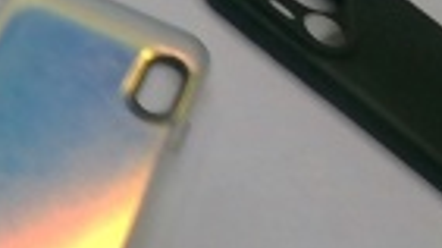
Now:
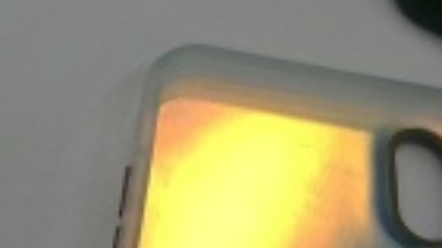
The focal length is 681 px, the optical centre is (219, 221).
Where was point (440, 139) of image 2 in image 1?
[185, 64]
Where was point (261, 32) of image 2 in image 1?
out of view
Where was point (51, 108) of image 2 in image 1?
out of view
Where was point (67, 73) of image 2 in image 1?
out of view
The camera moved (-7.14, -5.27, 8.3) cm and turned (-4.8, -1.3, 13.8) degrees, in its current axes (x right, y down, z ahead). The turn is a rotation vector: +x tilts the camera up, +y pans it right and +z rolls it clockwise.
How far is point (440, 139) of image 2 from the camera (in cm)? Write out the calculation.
In image 1: (185, 64)
Lens distortion: small
With the camera's turn undone = (185, 64) rotated by (4.8, 1.3, -13.8) degrees = (156, 15)
Parallax in x = 156 − 440 = -284 px
Pixels from centre = 156 − 219 = -63 px
Depth = (focal length × move right − pixels from centre × move ahead) ÷ parallax = (681 × (-7.14) − (-63) × 8.3) ÷ (-284) = (-4862.34 − (-522.9)) ÷ (-284) = -4339.44 ÷ (-284) = 15.3 cm
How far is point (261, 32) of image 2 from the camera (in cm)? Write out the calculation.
In image 1: out of view, so can't triangulate
Estimated depth ≈ 16.0 cm
